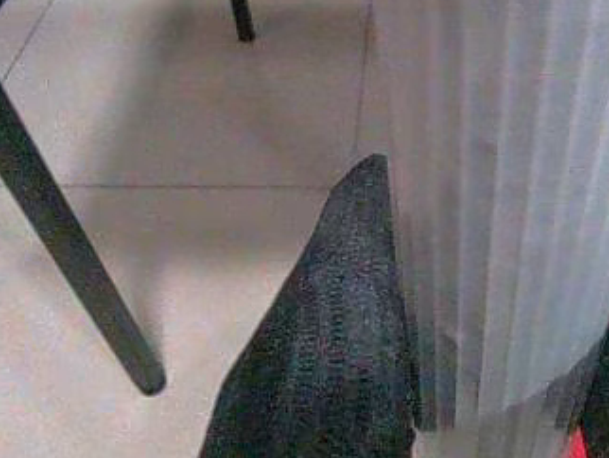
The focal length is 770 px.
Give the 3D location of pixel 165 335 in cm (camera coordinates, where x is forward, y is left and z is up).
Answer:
(91.7, 15.3, -11.9)

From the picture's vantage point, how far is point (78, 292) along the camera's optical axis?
0.74 metres

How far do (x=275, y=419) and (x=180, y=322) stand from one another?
87.8cm

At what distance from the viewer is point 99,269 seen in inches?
28.98

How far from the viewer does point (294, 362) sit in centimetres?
6.4

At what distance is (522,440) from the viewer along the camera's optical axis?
7.9cm

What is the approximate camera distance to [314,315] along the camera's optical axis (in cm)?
6.7

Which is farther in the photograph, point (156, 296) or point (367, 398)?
point (156, 296)

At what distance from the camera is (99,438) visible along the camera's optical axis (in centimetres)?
86.7

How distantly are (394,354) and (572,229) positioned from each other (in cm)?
1.9

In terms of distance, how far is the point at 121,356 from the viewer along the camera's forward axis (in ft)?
2.69

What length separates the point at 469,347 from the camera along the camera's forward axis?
6.7cm

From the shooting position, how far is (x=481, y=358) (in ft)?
0.22

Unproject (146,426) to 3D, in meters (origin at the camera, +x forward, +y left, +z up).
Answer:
(0.864, 0.161, -0.205)

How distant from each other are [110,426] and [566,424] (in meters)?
0.84

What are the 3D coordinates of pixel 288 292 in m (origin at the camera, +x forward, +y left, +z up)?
(0.072, 0.001, -0.006)

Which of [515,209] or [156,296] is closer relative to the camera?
[515,209]

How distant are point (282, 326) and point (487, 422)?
0.077 feet
